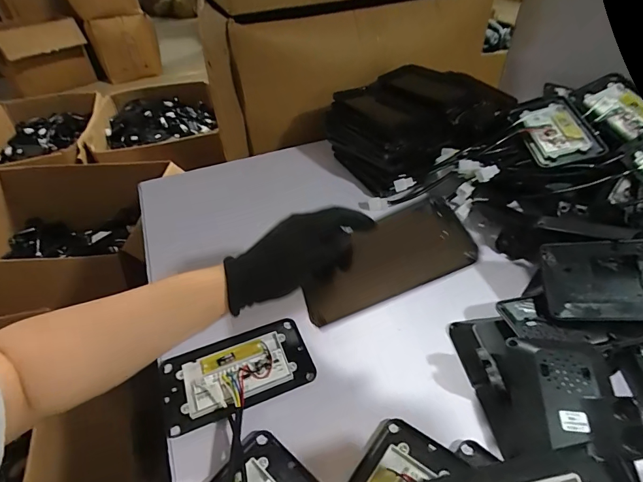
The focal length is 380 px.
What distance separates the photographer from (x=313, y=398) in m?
0.390

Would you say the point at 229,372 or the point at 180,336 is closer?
the point at 180,336

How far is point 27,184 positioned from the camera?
1408 mm

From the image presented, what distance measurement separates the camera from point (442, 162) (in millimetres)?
611

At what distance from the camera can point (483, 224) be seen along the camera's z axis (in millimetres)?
590

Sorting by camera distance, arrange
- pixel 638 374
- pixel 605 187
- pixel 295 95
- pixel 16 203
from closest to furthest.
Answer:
pixel 638 374
pixel 605 187
pixel 295 95
pixel 16 203

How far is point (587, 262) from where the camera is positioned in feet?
1.456

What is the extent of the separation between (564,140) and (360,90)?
1.165 ft

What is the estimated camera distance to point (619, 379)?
0.388m

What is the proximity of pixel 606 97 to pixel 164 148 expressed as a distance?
4.141 feet

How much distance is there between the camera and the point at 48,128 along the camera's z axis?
178.4 centimetres

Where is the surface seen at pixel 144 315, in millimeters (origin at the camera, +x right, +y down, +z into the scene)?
(-161, 68, 347)

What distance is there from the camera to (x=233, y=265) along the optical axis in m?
0.362

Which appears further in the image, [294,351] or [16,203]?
[16,203]

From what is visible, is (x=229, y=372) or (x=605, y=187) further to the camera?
(x=605, y=187)

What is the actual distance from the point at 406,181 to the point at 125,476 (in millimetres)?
852

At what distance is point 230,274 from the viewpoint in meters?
0.359

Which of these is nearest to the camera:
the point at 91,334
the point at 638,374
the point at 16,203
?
the point at 91,334

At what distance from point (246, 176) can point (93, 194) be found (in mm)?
911

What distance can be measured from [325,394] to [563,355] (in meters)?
0.230

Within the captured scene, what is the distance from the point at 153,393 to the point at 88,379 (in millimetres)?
569

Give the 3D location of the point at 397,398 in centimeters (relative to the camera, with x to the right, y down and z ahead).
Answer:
(7.7, 16.1, 38.7)

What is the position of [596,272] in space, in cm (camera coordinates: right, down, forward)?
(31.9, 3.7, 44.0)
